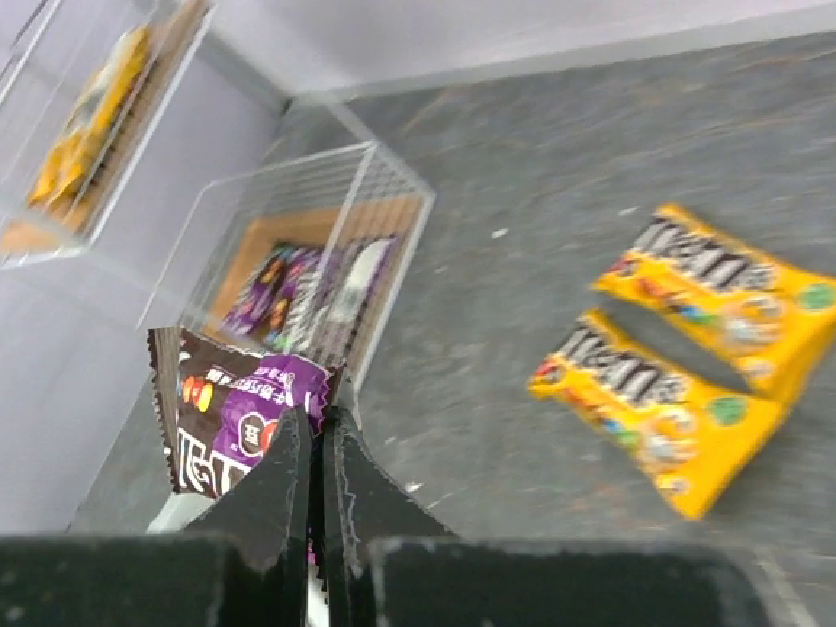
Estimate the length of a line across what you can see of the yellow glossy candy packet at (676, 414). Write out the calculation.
Real size: about 11.7 cm
Opposite edges: (572, 330), (742, 468)
Size in pixels = sqrt((742 - 572)^2 + (468 - 330)^2) = 219 px
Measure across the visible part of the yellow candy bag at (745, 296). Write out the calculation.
Real size: about 11.0 cm
Opposite edges: (643, 232), (828, 349)
Size in pixels = sqrt((828 - 643)^2 + (349 - 232)^2) = 219 px
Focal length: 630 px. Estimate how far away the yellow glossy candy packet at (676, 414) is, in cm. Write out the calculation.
Distance from the camera = focal length * real size / size in pixels = 630 * 11.7 / 219 = 33.7 cm
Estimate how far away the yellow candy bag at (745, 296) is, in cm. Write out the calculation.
Distance from the camera = focal length * real size / size in pixels = 630 * 11.0 / 219 = 31.6 cm
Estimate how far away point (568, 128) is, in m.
0.473
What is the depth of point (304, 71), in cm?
81.1
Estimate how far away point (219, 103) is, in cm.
87.7
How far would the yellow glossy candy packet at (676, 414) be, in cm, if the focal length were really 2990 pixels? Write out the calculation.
Distance from the camera = focal length * real size / size in pixels = 2990 * 11.7 / 219 = 159.7 cm
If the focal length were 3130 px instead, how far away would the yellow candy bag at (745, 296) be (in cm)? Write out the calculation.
Distance from the camera = focal length * real size / size in pixels = 3130 * 11.0 / 219 = 157.2 cm
